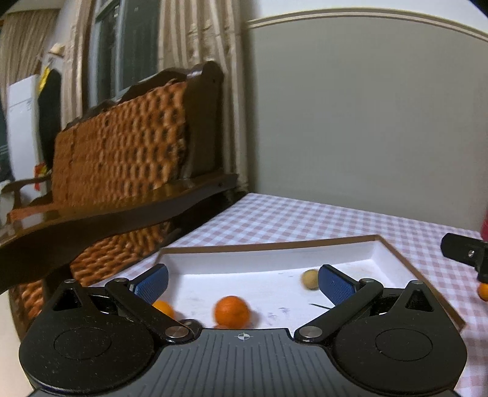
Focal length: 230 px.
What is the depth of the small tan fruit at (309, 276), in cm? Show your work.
True span ≈ 2.6 cm
Endpoints: (309, 269), (309, 290)
Apparent span = 290 - 269 = 21 px
Depth = focal length · true span / apparent span = 230 · 2.6 / 21 = 28.5 cm
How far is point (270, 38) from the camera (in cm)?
53.1
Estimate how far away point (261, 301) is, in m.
0.261
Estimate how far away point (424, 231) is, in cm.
39.7
